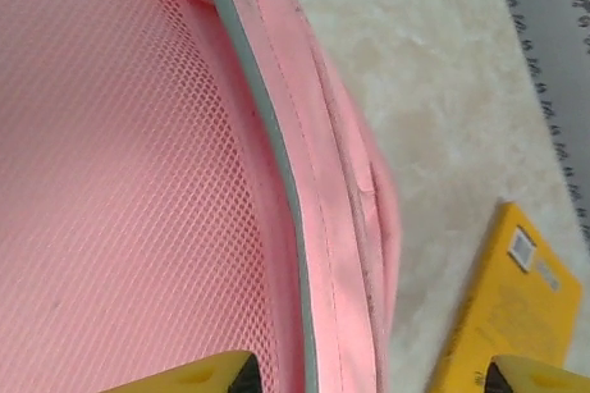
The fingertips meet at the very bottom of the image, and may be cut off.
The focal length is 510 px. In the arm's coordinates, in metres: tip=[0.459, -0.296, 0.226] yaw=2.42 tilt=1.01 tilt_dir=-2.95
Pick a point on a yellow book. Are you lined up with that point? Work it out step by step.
Yellow book: at (506, 318)
Spot straight below the gripper: (65, 351)
Error right in the picture ≈ 0.342 m
Error up in the picture ≈ 0.026 m
Picture right, in the arm's axes = (cos(yaw), sin(yaw)) = (cos(2.42), sin(2.42)) = (-0.751, 0.661)
Picture up, in the arm's axes = (-sin(yaw), cos(yaw)) = (-0.661, -0.751)
Move = error right × picture right + error up × picture up = 0.342 × (-0.751, 0.661) + 0.026 × (-0.661, -0.751) = (-0.274, 0.207) m
Target = tip + move = (0.459, -0.296) + (-0.274, 0.207) = (0.185, -0.089) m
Distance to move = √((-0.274)² + 0.207²) = 0.343 m
Lined up (within 0.02 m)? 0.343 ≥ 0.02, so no
